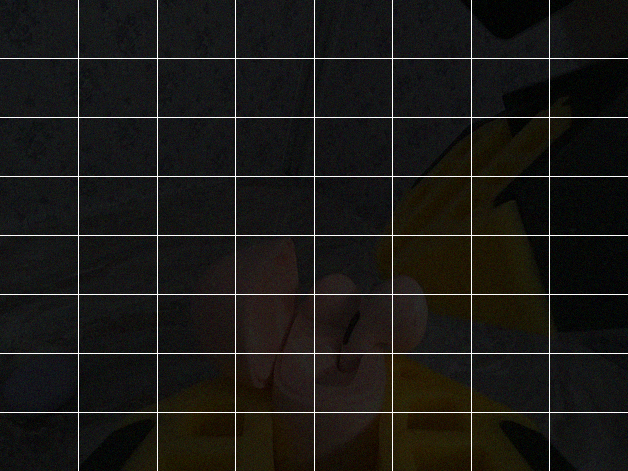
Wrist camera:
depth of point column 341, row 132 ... 78 centimeters
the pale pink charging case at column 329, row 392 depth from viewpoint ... 6 centimeters
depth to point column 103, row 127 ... 51 centimeters
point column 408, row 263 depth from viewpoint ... 9 centimeters
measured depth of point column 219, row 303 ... 6 centimeters
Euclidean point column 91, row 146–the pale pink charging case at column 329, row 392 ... 56 centimeters
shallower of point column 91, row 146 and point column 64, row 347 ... Point column 64, row 347
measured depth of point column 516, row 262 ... 8 centimeters
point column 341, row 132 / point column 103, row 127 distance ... 43 centimeters
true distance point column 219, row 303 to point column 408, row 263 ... 5 centimeters
